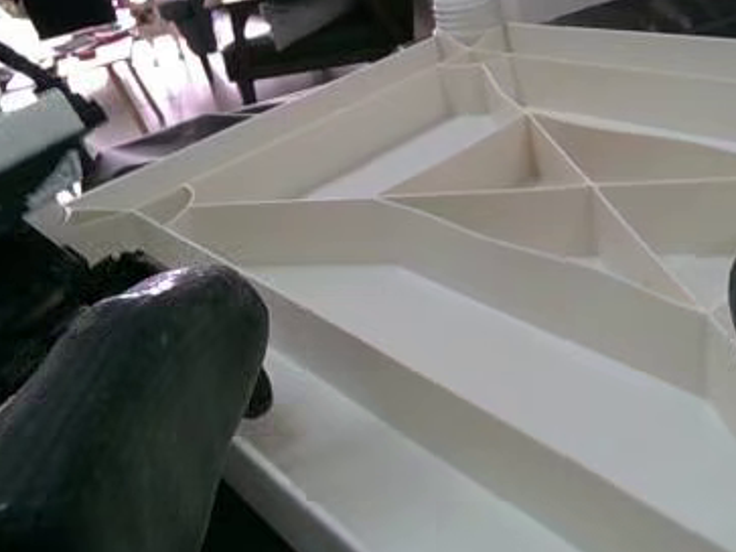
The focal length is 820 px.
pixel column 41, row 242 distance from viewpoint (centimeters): 28
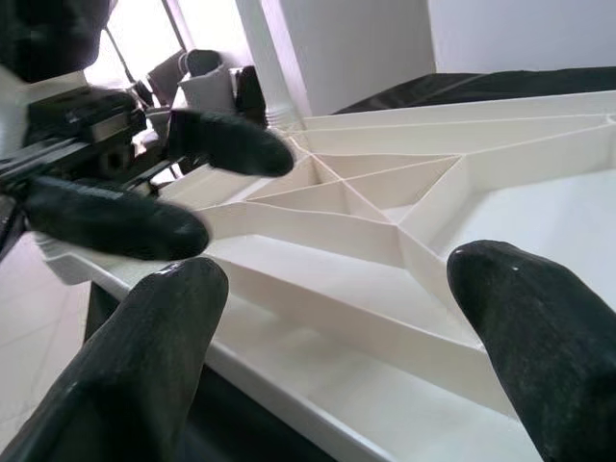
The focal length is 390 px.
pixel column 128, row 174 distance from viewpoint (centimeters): 18
